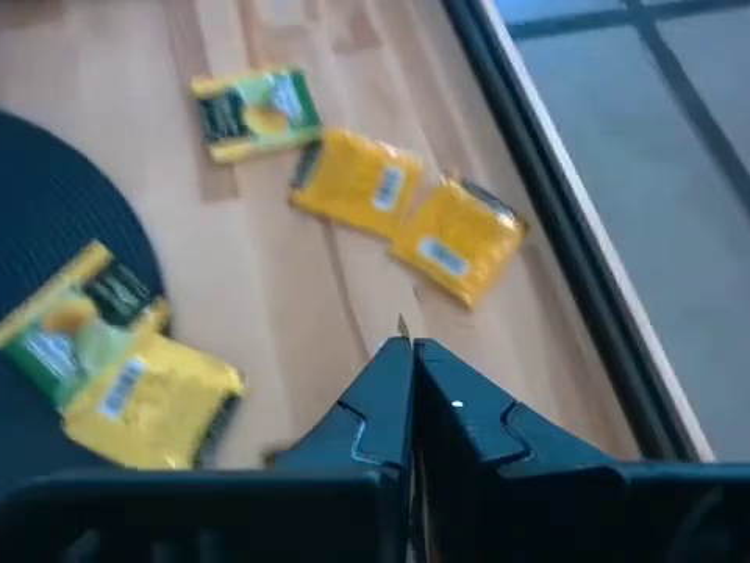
To grasp the small yellow paper tea sachet @ (144, 415), the gripper must open about 6.7 cm.
